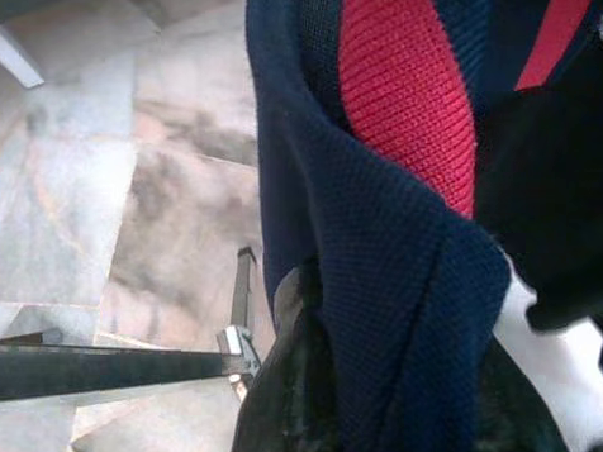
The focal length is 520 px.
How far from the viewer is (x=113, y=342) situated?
82.0cm

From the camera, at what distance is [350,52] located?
2.48 inches

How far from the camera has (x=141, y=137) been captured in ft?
3.15

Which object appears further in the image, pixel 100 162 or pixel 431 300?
pixel 100 162

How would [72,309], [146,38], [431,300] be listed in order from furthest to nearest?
[146,38]
[72,309]
[431,300]

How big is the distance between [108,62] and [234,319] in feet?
2.45

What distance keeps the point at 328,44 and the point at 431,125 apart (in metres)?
0.02

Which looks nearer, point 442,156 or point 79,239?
point 442,156

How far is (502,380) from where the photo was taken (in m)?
0.06

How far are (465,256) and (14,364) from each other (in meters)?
0.17

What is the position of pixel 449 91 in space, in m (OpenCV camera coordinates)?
(0.017, -0.016, 0.060)

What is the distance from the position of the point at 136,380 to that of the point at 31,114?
3.060 ft

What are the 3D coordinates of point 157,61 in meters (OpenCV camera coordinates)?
(-0.280, -0.322, 1.023)

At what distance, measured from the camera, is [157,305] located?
832mm

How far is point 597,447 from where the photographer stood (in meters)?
0.68

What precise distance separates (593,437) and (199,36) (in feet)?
3.18

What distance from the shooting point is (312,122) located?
0.210ft

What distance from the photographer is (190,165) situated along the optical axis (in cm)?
92.4

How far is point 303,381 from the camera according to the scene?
62 mm

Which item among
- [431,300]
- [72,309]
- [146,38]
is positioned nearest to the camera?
[431,300]

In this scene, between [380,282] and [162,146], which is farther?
[162,146]

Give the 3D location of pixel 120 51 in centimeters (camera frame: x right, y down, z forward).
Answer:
(-35.8, -34.8, 104.6)

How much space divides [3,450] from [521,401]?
917mm
